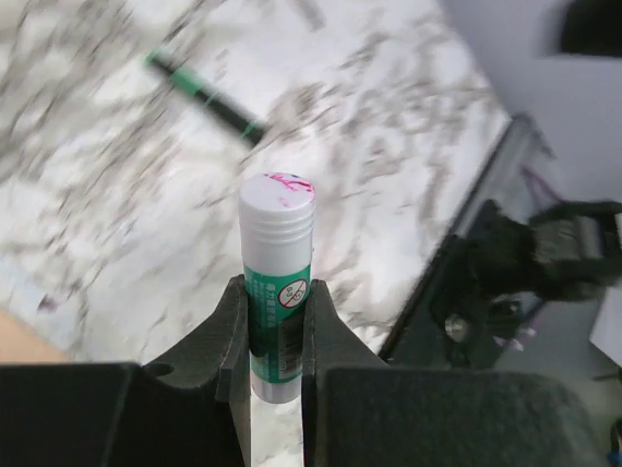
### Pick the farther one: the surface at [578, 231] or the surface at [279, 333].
the surface at [578, 231]

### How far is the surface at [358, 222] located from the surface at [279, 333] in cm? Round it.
approx. 28 cm

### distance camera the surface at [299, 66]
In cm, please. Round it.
approx. 39 cm

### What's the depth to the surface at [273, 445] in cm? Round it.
approx. 30 cm

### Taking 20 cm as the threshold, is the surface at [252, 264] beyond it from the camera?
no

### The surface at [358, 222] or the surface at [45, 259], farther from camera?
the surface at [358, 222]

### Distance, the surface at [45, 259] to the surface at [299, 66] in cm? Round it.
approx. 27 cm

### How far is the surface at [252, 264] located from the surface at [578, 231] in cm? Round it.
approx. 36 cm

